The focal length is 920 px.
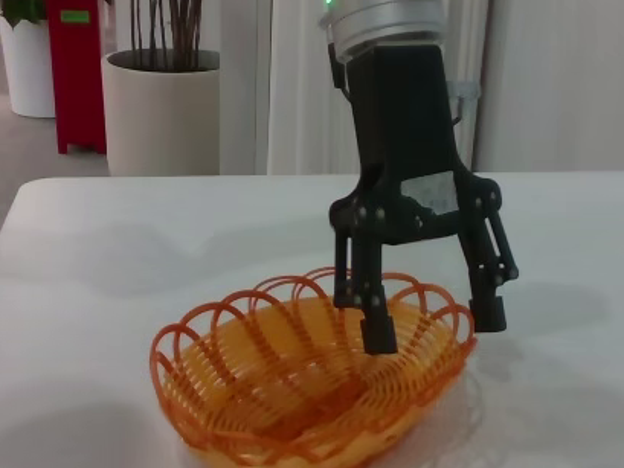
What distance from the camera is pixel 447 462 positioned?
425 millimetres

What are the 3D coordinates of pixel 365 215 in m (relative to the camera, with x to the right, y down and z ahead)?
(0.024, -0.008, 0.419)

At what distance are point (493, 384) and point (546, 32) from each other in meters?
1.277

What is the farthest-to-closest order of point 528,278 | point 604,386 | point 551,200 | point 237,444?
point 551,200
point 528,278
point 604,386
point 237,444

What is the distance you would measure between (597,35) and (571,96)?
13.2 cm

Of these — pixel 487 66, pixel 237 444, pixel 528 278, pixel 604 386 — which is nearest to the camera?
pixel 237 444

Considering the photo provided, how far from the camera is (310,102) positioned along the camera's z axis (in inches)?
79.39

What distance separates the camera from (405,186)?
16.67 inches

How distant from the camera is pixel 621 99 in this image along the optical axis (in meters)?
1.333

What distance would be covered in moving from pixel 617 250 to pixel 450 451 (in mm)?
301

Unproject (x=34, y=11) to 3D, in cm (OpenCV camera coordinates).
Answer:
(-94.1, -75.5, 316.4)

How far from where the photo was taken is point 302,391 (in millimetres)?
469

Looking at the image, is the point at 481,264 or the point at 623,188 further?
the point at 623,188

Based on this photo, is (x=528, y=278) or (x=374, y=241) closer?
(x=374, y=241)

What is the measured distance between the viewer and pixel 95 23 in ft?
10.233

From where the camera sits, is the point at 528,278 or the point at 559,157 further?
the point at 559,157

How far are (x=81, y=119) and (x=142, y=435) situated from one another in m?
2.939

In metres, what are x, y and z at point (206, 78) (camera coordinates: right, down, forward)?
(-0.271, -0.401, 2.390)

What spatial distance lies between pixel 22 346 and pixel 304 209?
0.935ft

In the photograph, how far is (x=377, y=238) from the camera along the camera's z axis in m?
0.423

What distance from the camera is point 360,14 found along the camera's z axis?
424mm

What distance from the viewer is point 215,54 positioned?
2.486 metres

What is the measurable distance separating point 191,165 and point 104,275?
73.98 inches
